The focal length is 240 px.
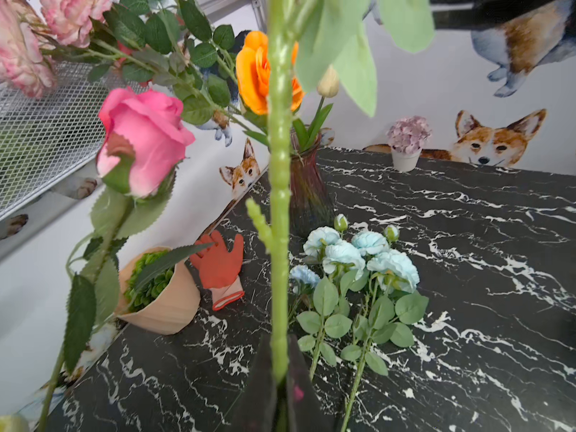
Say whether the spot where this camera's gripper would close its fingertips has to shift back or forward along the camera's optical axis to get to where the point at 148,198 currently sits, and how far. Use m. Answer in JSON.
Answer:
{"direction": "forward", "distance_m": 0.049}

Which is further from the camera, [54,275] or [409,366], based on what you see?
[54,275]

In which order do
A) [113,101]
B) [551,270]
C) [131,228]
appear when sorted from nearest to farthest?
[113,101] < [131,228] < [551,270]

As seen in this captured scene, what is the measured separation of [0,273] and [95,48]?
36.7 cm

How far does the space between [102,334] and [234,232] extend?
0.346 m

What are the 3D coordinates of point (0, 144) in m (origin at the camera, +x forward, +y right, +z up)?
(0.254, -0.318, 0.074)

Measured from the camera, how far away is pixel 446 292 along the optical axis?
1.341 ft

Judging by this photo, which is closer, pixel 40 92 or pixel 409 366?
pixel 40 92

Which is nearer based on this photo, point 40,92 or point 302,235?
point 40,92

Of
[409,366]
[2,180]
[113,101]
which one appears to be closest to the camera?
[113,101]

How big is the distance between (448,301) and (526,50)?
0.446m

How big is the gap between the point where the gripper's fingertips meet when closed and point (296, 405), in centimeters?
4.1

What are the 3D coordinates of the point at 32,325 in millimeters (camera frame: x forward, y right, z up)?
(410, -447, -179)

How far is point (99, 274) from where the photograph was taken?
155 millimetres

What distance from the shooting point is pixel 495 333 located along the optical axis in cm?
35.9

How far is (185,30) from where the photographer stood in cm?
34.2

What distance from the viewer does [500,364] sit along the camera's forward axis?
33.6 centimetres

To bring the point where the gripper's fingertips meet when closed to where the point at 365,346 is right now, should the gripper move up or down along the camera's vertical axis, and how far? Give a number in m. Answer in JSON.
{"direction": "down", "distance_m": 0.124}

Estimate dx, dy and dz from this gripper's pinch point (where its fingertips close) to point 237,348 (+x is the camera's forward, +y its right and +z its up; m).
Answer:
(0.336, -0.088, -0.171)

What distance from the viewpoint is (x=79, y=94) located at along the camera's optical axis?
0.296 meters

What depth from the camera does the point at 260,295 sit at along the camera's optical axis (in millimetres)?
489

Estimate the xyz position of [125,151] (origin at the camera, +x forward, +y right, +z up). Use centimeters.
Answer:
(11.5, -8.0, 3.0)

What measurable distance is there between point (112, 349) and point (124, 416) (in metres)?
0.135

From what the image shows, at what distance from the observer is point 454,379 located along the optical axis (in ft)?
1.107

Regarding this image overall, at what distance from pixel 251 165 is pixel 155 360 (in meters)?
0.525

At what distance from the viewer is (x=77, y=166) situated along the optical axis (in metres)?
0.319

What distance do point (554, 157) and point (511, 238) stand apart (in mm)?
247
